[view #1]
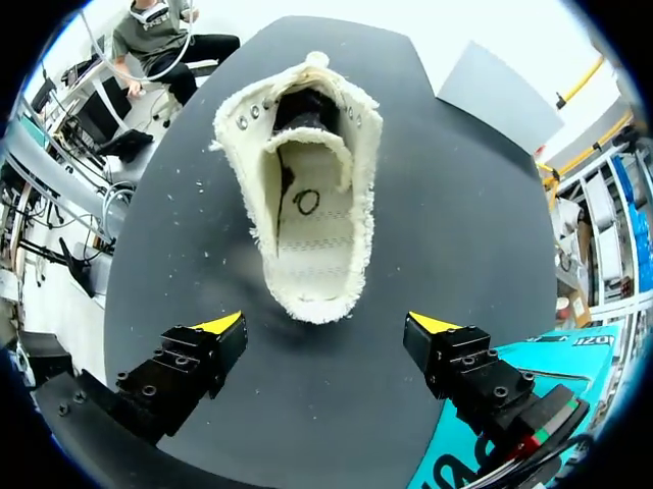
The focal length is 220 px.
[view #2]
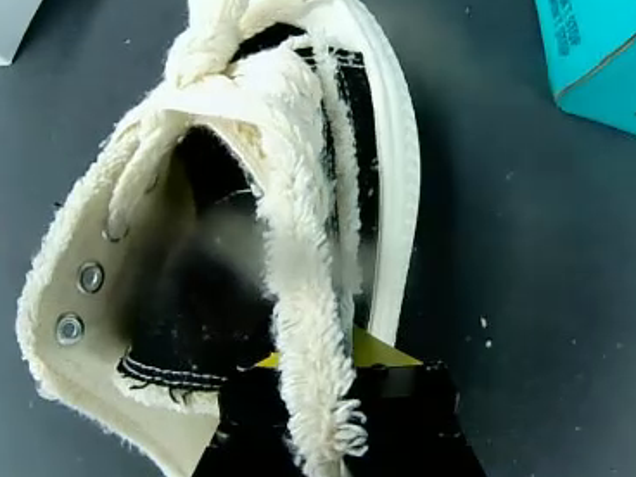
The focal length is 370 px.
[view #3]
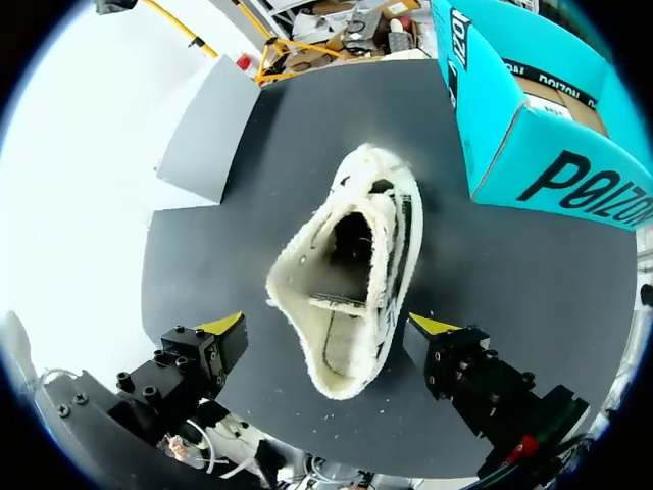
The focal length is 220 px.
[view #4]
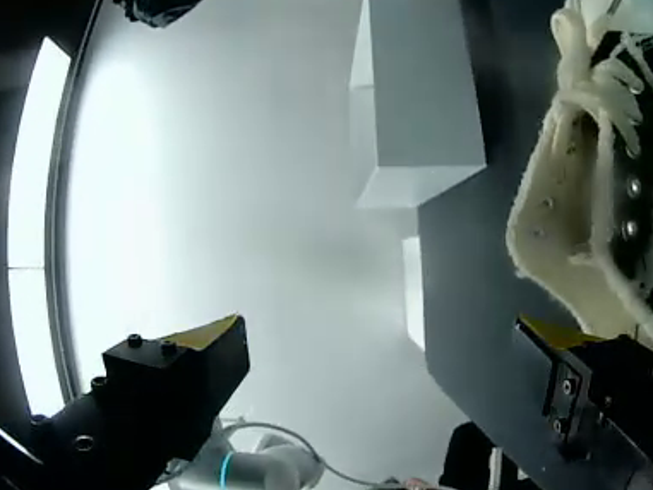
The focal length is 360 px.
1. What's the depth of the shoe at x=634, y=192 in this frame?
roughly 10.5 cm
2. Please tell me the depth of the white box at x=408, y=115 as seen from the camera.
roughly 41.4 cm
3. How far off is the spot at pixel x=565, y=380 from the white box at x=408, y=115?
roughly 39.7 cm
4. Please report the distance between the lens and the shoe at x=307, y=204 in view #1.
roughly 18.1 cm
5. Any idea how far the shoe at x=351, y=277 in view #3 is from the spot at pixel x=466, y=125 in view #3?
roughly 21.5 cm
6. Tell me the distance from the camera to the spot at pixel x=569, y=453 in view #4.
roughly 6.3 cm
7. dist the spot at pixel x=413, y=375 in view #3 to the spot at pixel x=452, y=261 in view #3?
roughly 13.0 cm
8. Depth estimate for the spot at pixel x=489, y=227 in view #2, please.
roughly 16.7 cm
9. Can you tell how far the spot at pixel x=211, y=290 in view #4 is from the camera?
roughly 167.0 cm
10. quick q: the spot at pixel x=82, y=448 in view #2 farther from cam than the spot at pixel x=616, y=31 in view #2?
yes
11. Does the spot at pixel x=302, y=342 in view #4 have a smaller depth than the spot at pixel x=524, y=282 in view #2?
no
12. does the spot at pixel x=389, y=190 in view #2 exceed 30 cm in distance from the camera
no
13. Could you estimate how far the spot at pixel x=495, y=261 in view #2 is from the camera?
roughly 16.6 cm
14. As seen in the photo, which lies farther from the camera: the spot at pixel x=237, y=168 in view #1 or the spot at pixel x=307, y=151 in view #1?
the spot at pixel x=307, y=151 in view #1
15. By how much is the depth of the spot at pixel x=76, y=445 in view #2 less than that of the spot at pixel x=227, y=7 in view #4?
153.7 cm
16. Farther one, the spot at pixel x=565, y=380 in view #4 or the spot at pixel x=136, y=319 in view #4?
the spot at pixel x=136, y=319 in view #4
